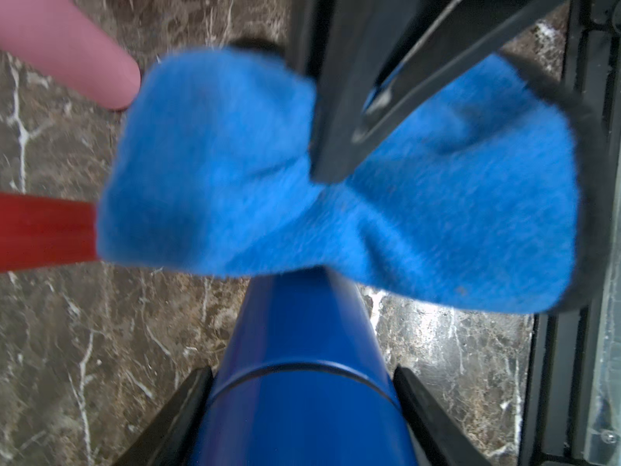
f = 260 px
the surface at <29, 272> distance to camera	31.1 cm
farther object (the surface at <26, 233> | the glossy blue thermos @ <294, 362>)	The surface at <26, 233>
the surface at <251, 325> distance to camera	8.7 cm
the surface at <224, 296> depth	29.9 cm
the surface at <68, 221> vs the surface at <508, 105> nearer	The surface at <508, 105>
the surface at <538, 218> distance to camera	7.4 cm
